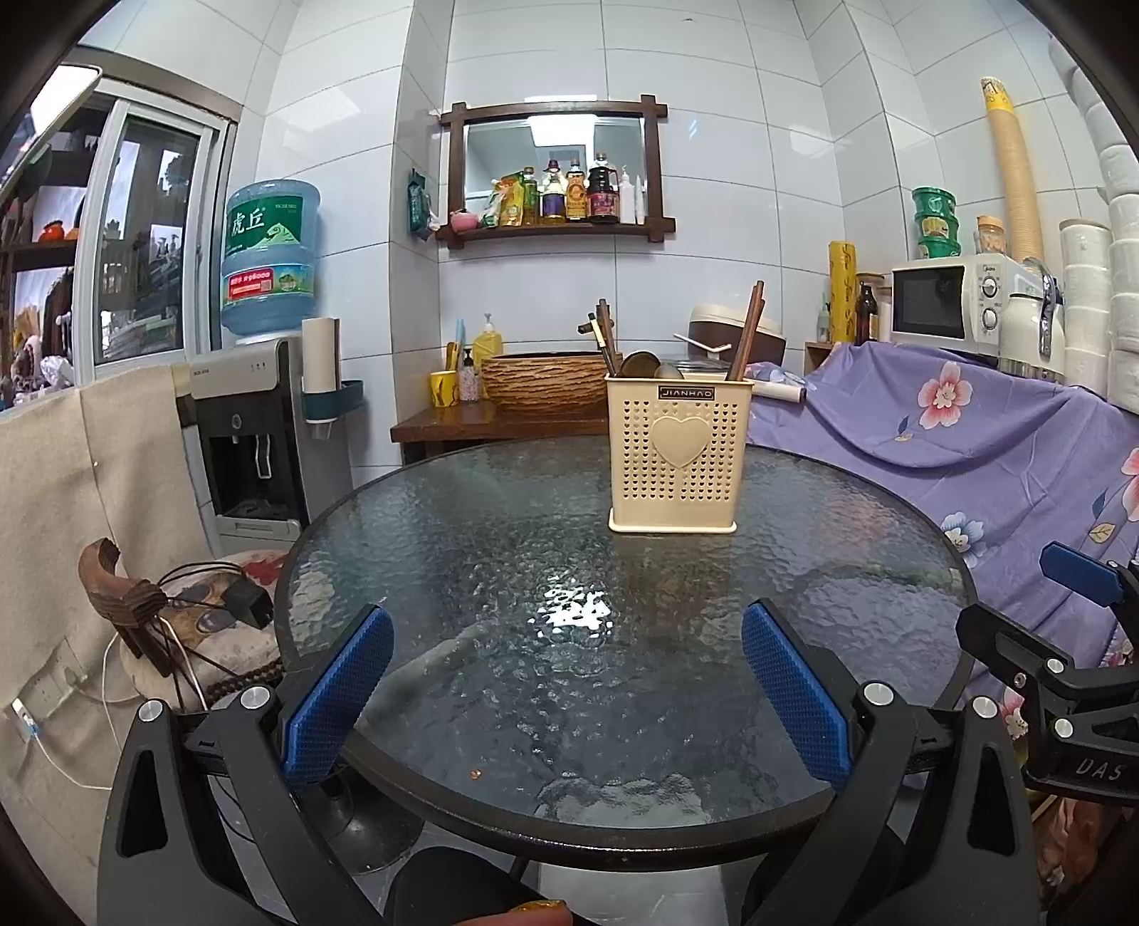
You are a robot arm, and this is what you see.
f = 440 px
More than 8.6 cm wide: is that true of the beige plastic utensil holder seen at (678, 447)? yes
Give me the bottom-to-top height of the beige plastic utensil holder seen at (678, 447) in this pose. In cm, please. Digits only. 14.8
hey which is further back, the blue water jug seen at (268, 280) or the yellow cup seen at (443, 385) yellow cup
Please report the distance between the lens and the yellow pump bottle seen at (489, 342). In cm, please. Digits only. 133.6
